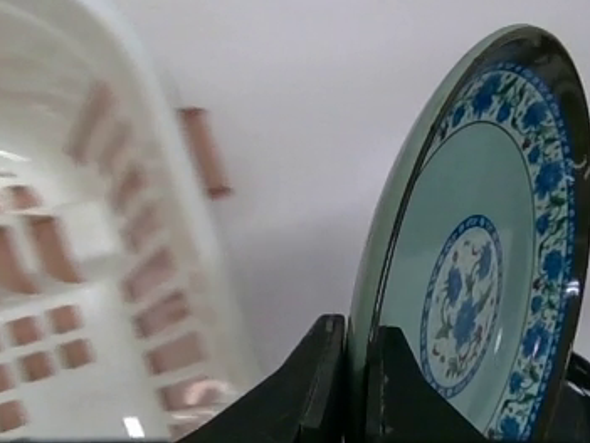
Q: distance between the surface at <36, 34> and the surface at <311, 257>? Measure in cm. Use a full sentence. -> Measured in 3D, the distance from the surface at <36, 34> to the surface at <311, 257> is 24 cm.
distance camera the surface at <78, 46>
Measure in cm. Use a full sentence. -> The distance between the camera and the surface at <78, 46> comes out to 33 cm.
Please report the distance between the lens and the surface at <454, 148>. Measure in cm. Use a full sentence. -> Measured from the camera, the surface at <454, 148> is 17 cm away.
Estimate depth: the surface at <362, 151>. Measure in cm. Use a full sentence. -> Relative to the camera, the surface at <362, 151> sits at a depth of 54 cm.
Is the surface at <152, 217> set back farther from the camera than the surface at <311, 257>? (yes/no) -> No
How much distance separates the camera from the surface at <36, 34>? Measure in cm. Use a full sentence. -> From where the picture was taken, the surface at <36, 34> is about 33 cm away.
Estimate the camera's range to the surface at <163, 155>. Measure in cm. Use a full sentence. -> Along the camera's viewing axis, the surface at <163, 155> is 30 cm out.
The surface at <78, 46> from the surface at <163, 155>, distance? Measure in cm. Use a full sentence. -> The surface at <78, 46> and the surface at <163, 155> are 7 cm apart.
